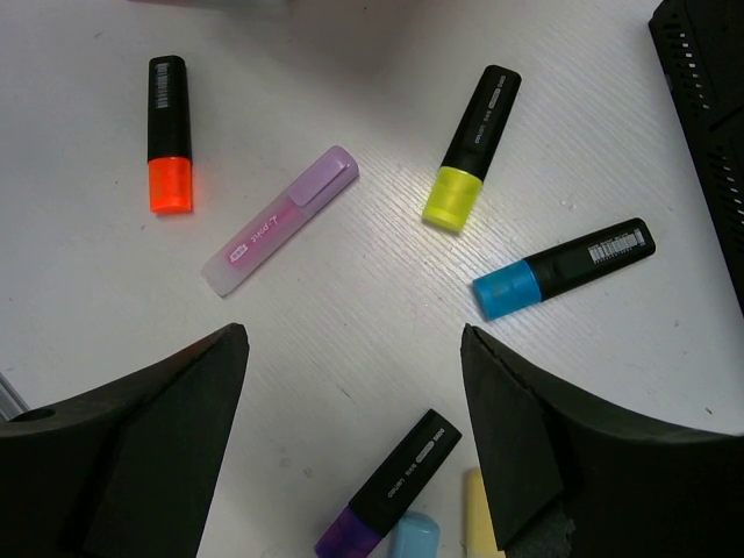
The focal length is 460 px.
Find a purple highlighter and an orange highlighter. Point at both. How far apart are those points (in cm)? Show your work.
Purple highlighter: pixel (334, 171), depth: about 27.7 cm
Orange highlighter: pixel (169, 119), depth: about 29.0 cm
Difference in the image plane: about 11.4 cm
Depth difference = 29.0 - 27.7 = 1.3 cm
Total distance = sqrt(difference in the image plane^2 + depth difference^2) = sqrt(11.4^2 + 1.3^2) = 11.5 cm
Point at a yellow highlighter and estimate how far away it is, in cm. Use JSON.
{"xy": [481, 539], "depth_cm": 24.9}
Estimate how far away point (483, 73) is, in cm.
29.0
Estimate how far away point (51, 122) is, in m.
0.313
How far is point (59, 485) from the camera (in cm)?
6.2
